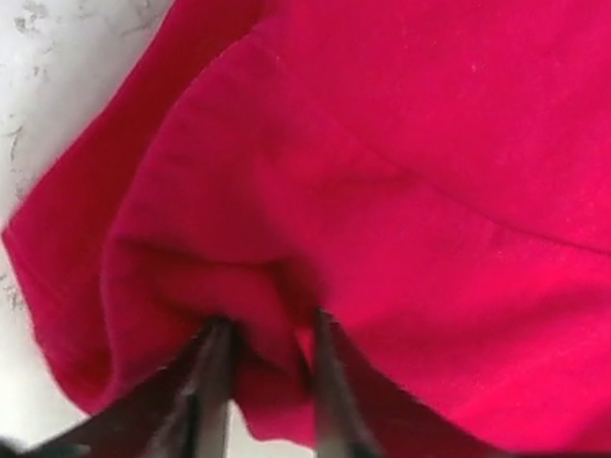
Camera distance of the spot at <339, 151>? I need it in m. A rough figure will do. Format: JSON
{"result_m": 0.15}

How much distance lies between the spot at <339, 151> and the spot at <380, 213>, point to point? I need it in m. A rough figure will do. Format: JSON
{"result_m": 0.02}

What is the depth value of the spot at <35, 0>? I need it in m. A rough figure will do. Format: JSON
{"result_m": 0.12}

depth check: the spot at <380, 213> vs the spot at <167, 67>, which is farther
Format: JSON
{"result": "spot at <380, 213>"}

Is the distance from the camera to the spot at <359, 395> smaller than the distance from the camera to the spot at <45, 255>? Format: JSON
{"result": true}

How far does the spot at <30, 434> lie from the point of view of this shot? I need it in m. A rough figure will do. Format: JSON
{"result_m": 0.15}

